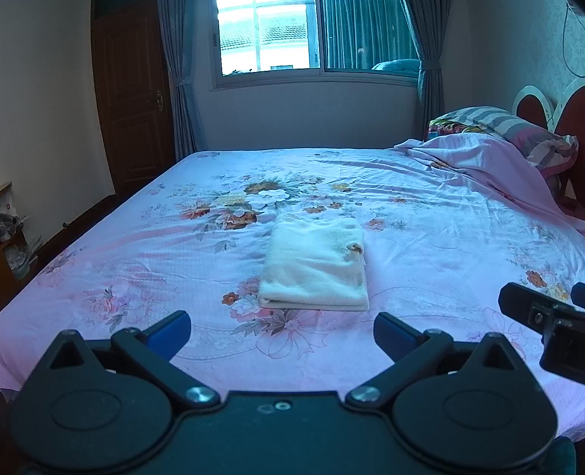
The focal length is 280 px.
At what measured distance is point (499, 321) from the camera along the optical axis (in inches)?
14.65

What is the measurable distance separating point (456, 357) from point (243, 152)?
148.6cm

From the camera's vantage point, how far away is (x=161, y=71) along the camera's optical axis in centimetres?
184.9

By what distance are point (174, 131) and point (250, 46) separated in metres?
0.95

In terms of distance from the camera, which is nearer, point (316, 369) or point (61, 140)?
point (316, 369)

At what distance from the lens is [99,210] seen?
2217mm

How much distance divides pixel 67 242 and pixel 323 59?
2555 millimetres

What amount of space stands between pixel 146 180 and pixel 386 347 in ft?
8.85

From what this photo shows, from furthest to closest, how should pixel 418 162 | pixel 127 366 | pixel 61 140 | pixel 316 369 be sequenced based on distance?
1. pixel 61 140
2. pixel 418 162
3. pixel 316 369
4. pixel 127 366

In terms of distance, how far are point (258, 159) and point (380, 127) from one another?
3.839 ft

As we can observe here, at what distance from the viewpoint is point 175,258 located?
1.954 ft

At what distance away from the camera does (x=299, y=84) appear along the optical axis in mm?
1896

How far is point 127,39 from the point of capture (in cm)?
168.3

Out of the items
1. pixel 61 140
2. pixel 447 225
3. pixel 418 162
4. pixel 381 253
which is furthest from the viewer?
pixel 61 140

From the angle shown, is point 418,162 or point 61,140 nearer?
point 418,162

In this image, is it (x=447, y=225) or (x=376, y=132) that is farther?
(x=376, y=132)

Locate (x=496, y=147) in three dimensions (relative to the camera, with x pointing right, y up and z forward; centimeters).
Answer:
(77.8, 34.9, 81.7)

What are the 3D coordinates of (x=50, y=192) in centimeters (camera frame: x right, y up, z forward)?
(-207.5, 41.5, 172.6)

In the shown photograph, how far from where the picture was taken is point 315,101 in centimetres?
194.7

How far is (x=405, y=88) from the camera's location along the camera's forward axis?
1.81m

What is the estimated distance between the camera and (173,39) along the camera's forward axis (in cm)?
160.2

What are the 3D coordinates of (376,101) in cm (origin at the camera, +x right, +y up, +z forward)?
(64.7, 104.1, 189.5)

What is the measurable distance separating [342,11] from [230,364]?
8.301ft
